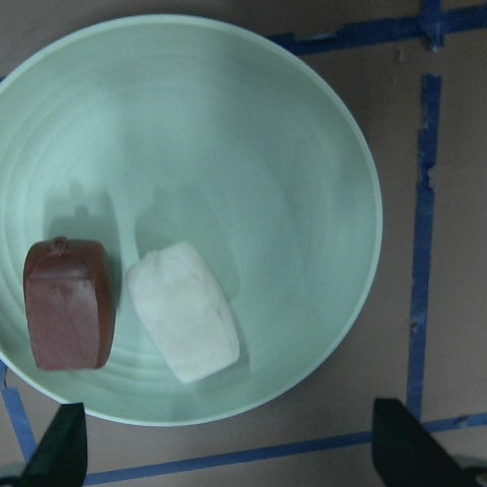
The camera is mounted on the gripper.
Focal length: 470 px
Is the plate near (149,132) leftward or rightward of the gripper?
Left
What's the remaining forward stroke to the plate? (Unit: m)
0.069 m
up or down, end-effector frame, gripper line to the plate, how far
(Unit: m)
Up by 0.102 m
